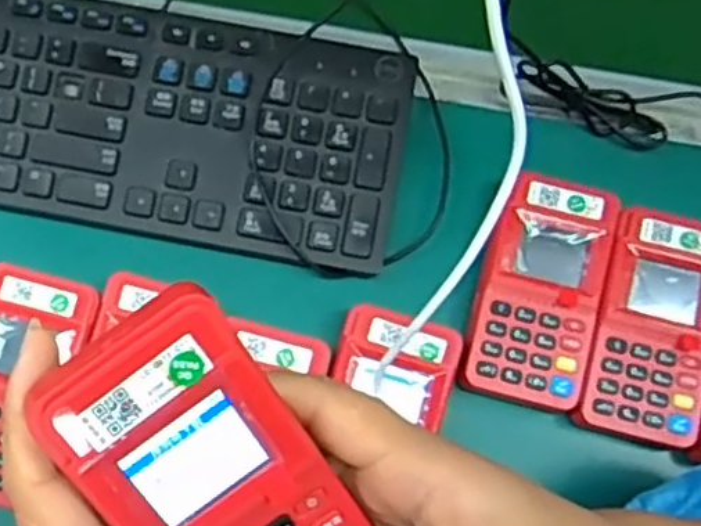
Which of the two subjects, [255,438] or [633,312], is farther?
[633,312]

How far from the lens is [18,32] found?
0.46 meters

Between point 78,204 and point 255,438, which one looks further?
point 78,204

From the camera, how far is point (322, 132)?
1.553 ft

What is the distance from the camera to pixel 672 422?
0.45m

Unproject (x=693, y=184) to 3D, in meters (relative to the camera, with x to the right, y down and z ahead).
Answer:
(0.187, -0.041, 0.514)

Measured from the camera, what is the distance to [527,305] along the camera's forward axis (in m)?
0.46

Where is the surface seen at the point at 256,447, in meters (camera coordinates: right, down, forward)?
(-0.027, 0.054, 0.241)

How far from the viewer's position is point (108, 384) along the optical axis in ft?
0.71

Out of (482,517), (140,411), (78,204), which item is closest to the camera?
(140,411)

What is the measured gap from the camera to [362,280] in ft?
1.56

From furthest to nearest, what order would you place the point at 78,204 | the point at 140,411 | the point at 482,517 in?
the point at 78,204, the point at 482,517, the point at 140,411

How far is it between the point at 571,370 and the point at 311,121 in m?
0.19

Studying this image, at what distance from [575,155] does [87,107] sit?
271 millimetres

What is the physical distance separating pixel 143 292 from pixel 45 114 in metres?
0.12

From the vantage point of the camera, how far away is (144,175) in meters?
0.46

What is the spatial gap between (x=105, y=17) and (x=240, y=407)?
0.32m

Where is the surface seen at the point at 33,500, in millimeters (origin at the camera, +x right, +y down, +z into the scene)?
(-88, 66, 221)

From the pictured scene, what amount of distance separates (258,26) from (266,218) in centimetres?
11.2

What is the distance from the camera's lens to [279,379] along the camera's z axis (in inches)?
10.18

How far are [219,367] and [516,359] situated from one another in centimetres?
25.6

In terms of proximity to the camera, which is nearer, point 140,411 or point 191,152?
point 140,411

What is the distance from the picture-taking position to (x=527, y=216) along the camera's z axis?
0.47 meters
